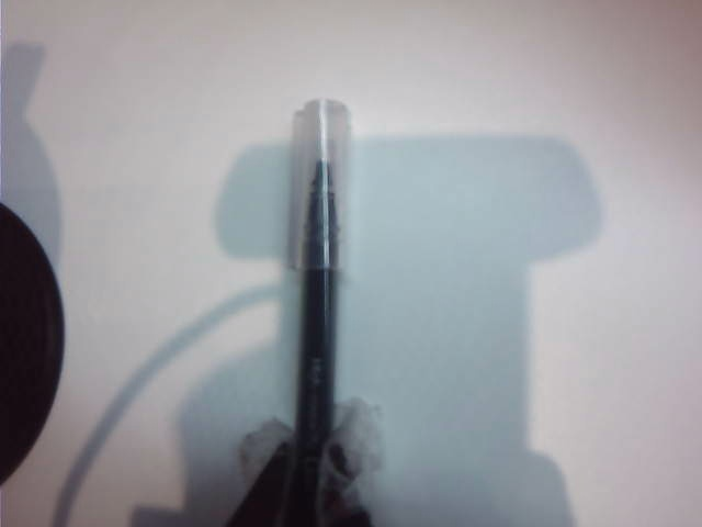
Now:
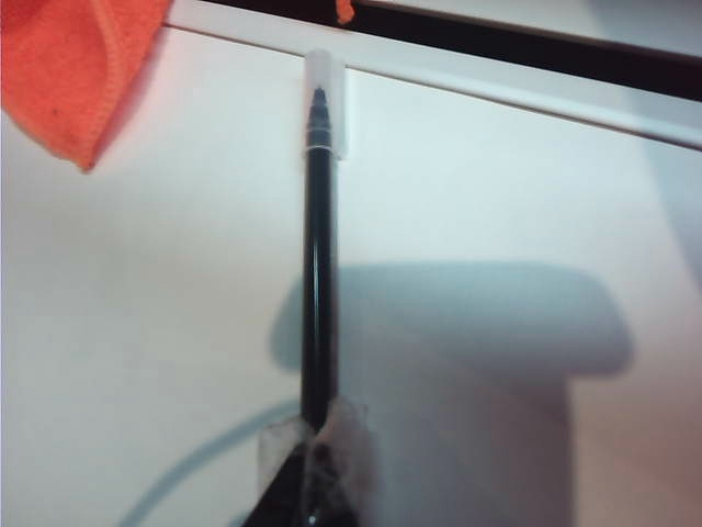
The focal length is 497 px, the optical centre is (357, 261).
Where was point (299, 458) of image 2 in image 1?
on the gripper
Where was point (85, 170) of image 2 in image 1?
out of view
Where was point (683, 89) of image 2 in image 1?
out of view
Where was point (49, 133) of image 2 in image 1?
out of view
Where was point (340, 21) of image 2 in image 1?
out of view
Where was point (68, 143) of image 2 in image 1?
out of view
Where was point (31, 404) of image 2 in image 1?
out of view
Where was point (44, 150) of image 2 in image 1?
out of view
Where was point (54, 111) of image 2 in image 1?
out of view
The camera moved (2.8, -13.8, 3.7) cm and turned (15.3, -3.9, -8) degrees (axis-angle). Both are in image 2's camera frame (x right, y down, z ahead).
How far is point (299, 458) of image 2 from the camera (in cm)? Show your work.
Match in image 1: it moves with the camera, so can't triangulate
Estimated depth ~ 8.8 cm
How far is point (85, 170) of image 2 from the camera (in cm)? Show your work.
Match in image 1: out of view, so can't triangulate
Estimated depth ~ 16.5 cm
